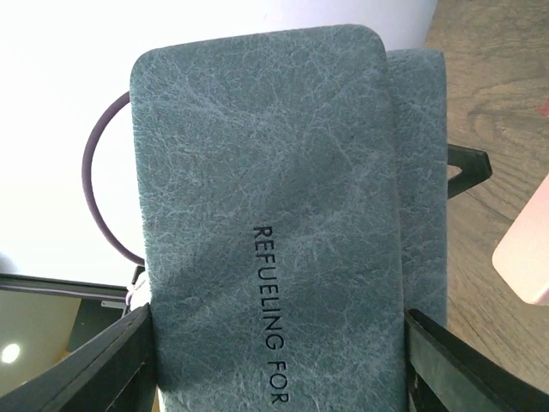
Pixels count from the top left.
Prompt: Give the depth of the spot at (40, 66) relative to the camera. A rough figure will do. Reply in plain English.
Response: Roughly 655 millimeters from the viewpoint.

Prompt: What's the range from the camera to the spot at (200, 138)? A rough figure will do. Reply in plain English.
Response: Approximately 81 millimeters.

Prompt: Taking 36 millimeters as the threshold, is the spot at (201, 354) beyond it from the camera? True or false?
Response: True.

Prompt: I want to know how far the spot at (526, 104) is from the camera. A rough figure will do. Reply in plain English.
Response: Depth: 376 millimeters.

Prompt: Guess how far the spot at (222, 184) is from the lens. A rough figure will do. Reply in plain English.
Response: It's roughly 81 millimeters from the lens.

